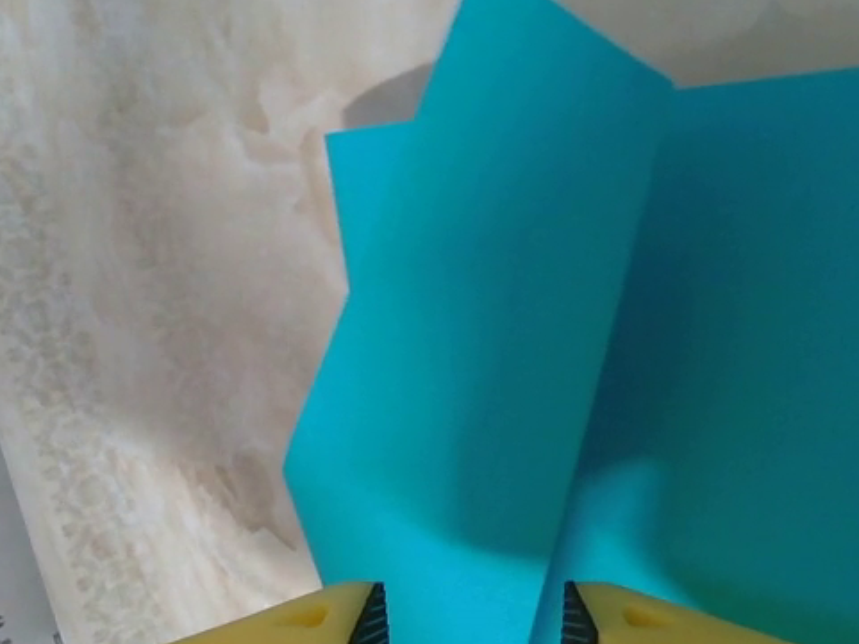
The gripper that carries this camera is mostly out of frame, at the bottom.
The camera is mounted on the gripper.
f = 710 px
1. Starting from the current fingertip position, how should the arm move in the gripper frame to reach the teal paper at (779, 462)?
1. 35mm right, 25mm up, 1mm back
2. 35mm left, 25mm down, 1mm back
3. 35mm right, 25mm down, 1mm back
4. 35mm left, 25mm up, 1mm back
1
